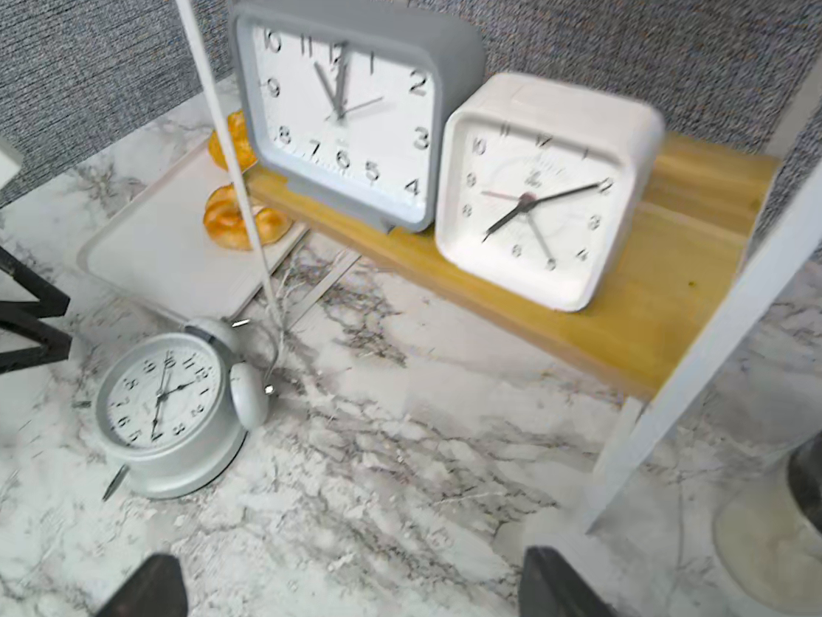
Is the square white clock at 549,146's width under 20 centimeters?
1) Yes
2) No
1) Yes

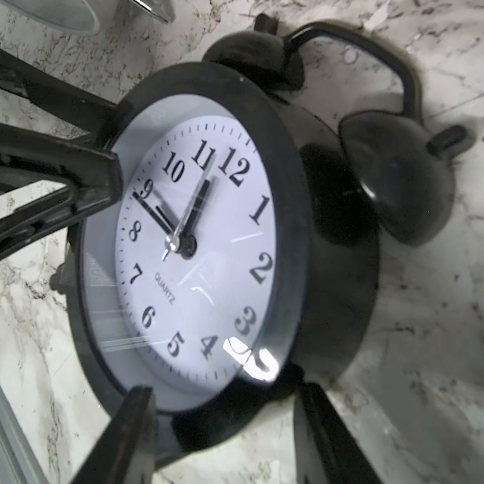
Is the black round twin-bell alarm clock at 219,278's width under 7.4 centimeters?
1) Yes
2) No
2) No

